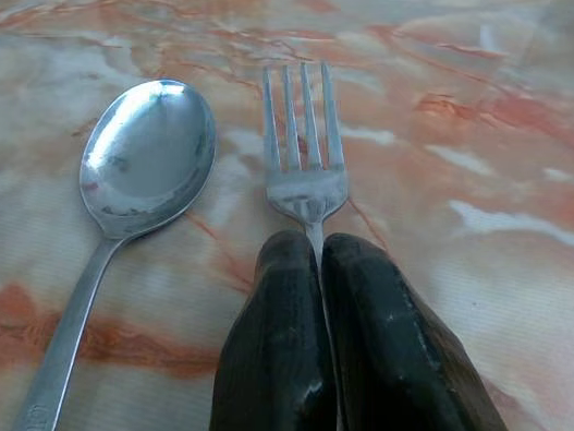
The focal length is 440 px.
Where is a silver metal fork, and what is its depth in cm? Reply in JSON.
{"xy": [308, 194], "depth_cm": 13.4}
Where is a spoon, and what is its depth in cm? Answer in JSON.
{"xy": [148, 154], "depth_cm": 12.9}
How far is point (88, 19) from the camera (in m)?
0.23
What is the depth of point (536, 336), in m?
0.10
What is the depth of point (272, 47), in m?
0.20
